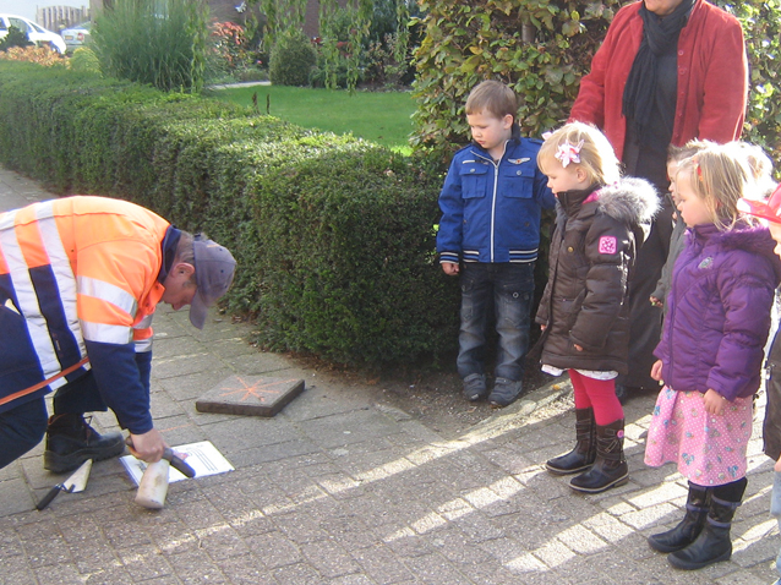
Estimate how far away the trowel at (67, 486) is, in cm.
372.1
